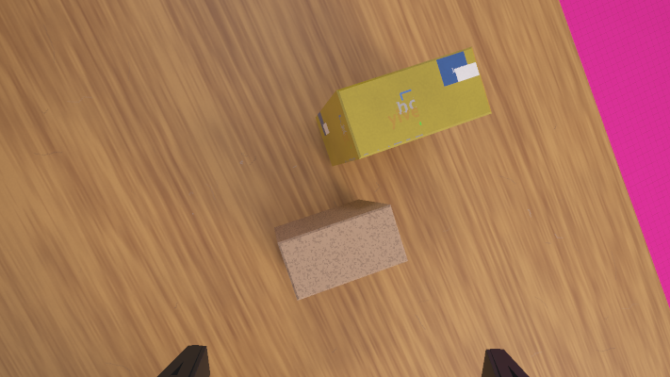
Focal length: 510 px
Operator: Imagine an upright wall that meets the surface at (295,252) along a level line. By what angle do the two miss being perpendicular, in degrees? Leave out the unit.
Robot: 0
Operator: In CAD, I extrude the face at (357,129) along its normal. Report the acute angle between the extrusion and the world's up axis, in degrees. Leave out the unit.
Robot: 1
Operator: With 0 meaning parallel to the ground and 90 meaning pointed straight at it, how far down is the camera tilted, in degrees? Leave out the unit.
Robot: 82
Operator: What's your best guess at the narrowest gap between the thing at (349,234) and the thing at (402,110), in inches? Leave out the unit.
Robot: 0.9
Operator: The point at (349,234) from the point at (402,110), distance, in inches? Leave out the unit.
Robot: 2.1
